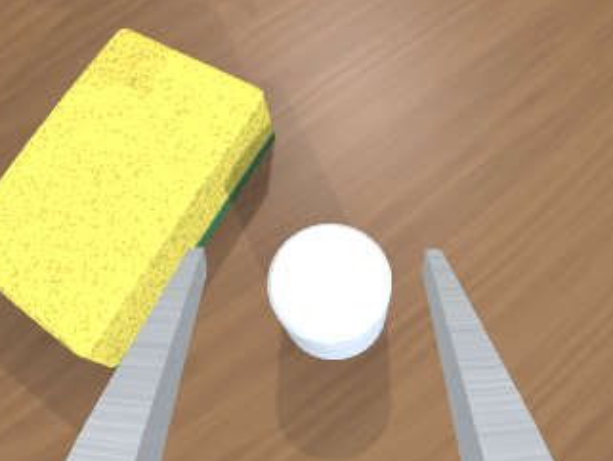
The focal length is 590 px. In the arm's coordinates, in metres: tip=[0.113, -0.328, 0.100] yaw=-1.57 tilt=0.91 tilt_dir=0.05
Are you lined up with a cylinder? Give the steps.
Cylinder: pixel (331, 289)
Where the gripper would land, going straight down: (322, 291)
Offset right in the picture ~ 0.003 m
Offset up in the picture ~ 0.000 m
Picture right, in the arm's axes = (cos(yaw), sin(yaw)) = (cos(-1.57), sin(-1.57)) = (0.001, -1.000)
Picture up, in the arm's axes = (-sin(yaw), cos(yaw)) = (1.000, 0.001)
Move = offset right * picture right + offset up * picture up = 0.003 * (0.001, -1.000) + 0.000 * (1.000, 0.001) = (0.000, -0.003) m
Goal = tip + move = (0.113, -0.328) + (0.000, -0.003) = (0.113, -0.331) m
Length of the move = sqrt(0.000**2 + (-0.003)**2) = 0.003 m
Lined up (within 0.02 m)? 0.003 < 0.02, so yes
